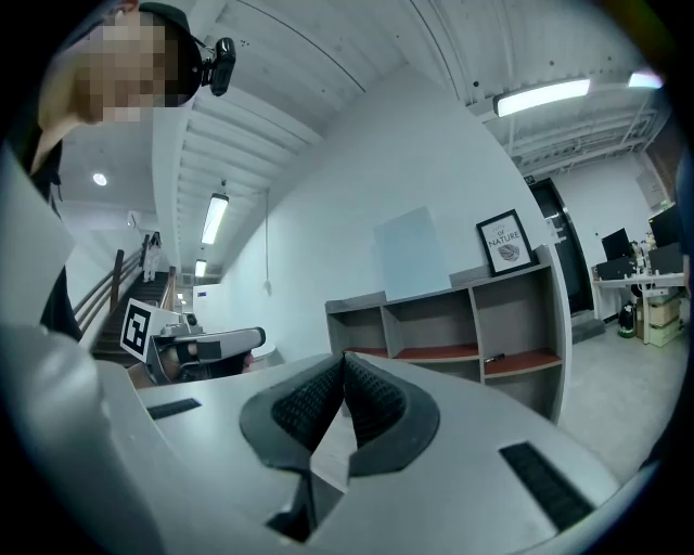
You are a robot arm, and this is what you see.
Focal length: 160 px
(1) Which of point <400, 149> and point <472, 270> is at the greater distance from the camera?
Solution: point <400, 149>
(2) Which of point <240, 341> and point <268, 278> is at the greater distance from the camera?
Solution: point <268, 278>
(3) Which of point <236, 230> and point <383, 208> is at the greater distance from the camera?
Solution: point <236, 230>
(4) Distance of point <241, 270> from the lens? In millimetres, please. Leave out the unit.
Solution: 2308
(5) How far would I have to move to get from point <383, 208> to point <240, 341> in a straight line? In millimetres, please. Leave out the unit.
Solution: 811
(6) How much distance lies between point <268, 278> and point <400, 149>, point to point? In millimetres, please. Leave out the unit.
Solution: 1582
